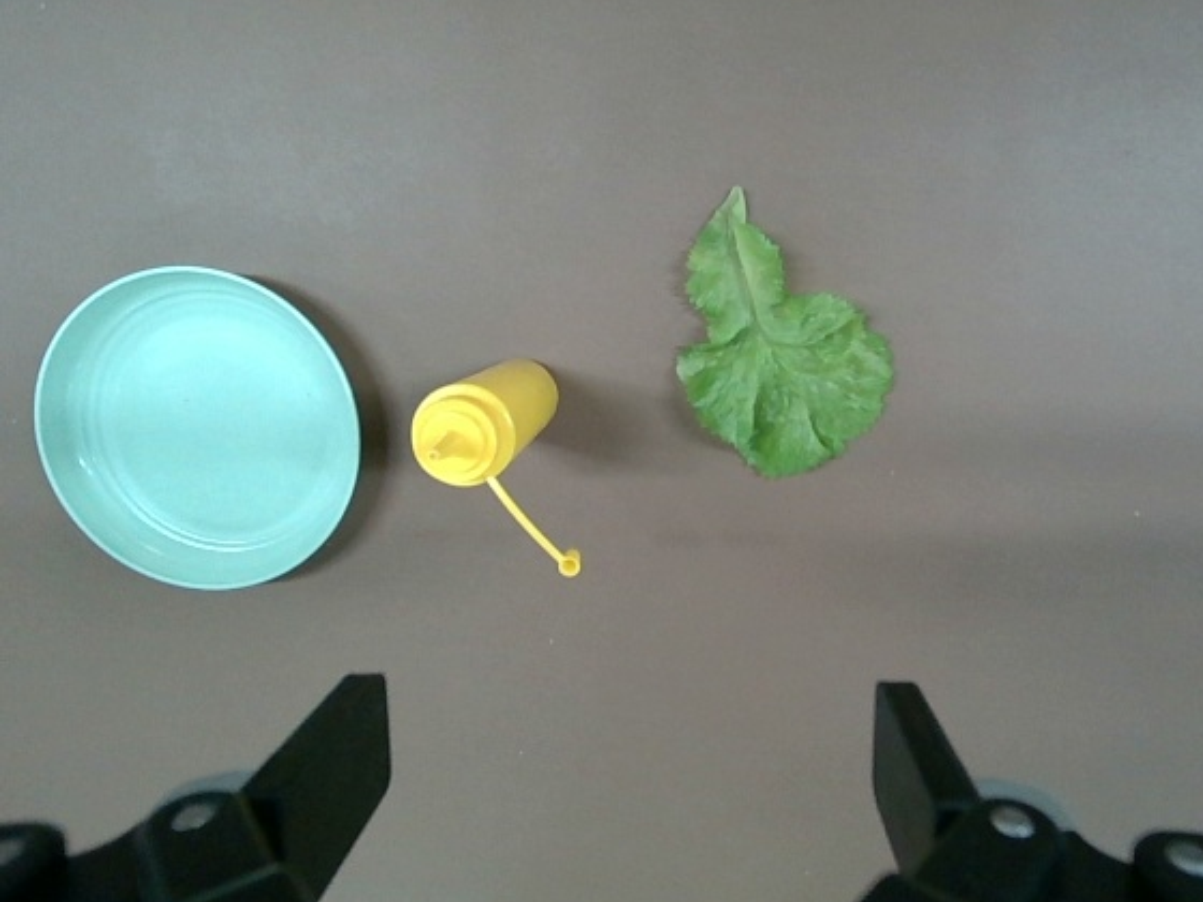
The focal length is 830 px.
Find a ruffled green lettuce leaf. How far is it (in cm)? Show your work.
Position in the image: (778, 357)
Edge pixels: (685, 270), (852, 440)
Size in pixels = √((852 − 685)² + (440 − 270)²) = 238 px
Physical size ≈ 14.5 cm
Distance = focal length × physical size ÷ size in pixels = 830 × 14.5 ÷ 238 = 50.6 cm
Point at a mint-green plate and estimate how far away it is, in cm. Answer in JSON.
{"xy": [196, 426], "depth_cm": 51.6}
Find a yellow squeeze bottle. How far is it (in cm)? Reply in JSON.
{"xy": [484, 424], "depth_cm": 36.7}
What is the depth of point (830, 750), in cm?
54.8
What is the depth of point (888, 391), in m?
0.509
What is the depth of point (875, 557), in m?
0.526
